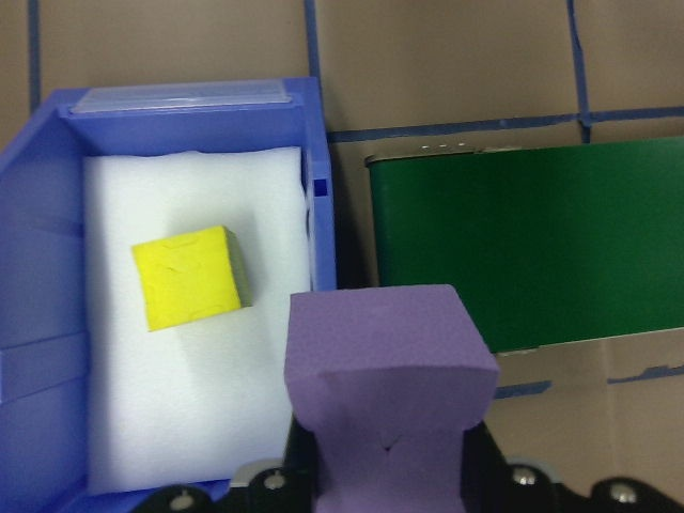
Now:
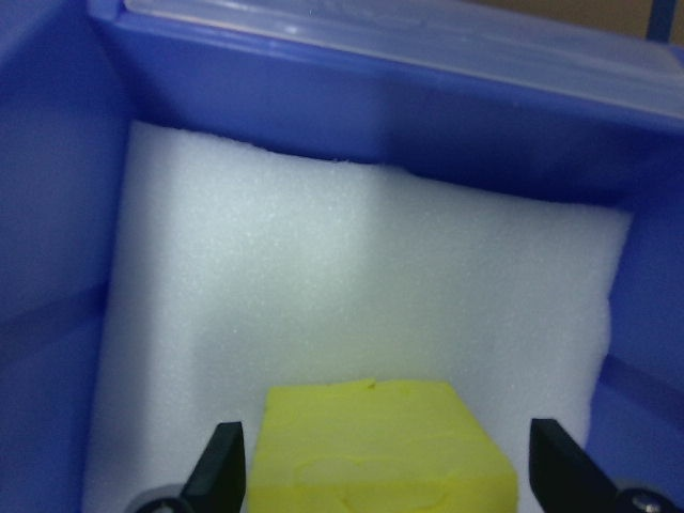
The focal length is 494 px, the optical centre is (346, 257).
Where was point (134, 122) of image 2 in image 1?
[83, 157]
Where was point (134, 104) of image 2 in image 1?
[83, 150]
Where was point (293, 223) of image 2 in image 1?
[156, 183]
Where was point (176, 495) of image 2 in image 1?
on the gripper
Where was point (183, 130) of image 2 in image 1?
[104, 157]
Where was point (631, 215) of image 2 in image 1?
[298, 146]
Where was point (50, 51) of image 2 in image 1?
[48, 130]
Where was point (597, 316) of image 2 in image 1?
[297, 192]
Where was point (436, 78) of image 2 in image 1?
[181, 110]
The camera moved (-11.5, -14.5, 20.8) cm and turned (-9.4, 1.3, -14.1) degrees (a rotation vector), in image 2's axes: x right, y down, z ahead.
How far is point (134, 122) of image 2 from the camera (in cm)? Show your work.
Match in image 1: (83, 157)
Lens distortion: small
Corrected for the turn = (83, 157) rotated by (9.4, -1.3, 14.1) degrees = (97, -1)
Parallax in y = -1 − 122 = -123 px
Pixels from centre = -1 − 257 = -258 px
Depth = (focal length × move down − pixels from centre × move ahead) / parallax = (494 × (-14.5) − (-258) × 20.8) / (-123) = (-7163 − (-5366.4)) / (-123) = -1796.6 / (-123) = 14.6 cm
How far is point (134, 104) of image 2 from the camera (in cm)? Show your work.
Match in image 1: (83, 150)
Lens distortion: small
Corrected for the turn = (83, 150) rotated by (9.4, -1.3, 14.1) degrees = (98, -9)
Parallax in y = -9 − 104 = -113 px
Pixels from centre = -9 − 257 = -266 px
Depth = (focal length × move down − pixels from centre × move ahead) / parallax = (494 × (-14.5) − (-266) × 20.8) / (-113) = (-7163 − (-5532.8)) / (-113) = -1630.2 / (-113) = 14.4 cm
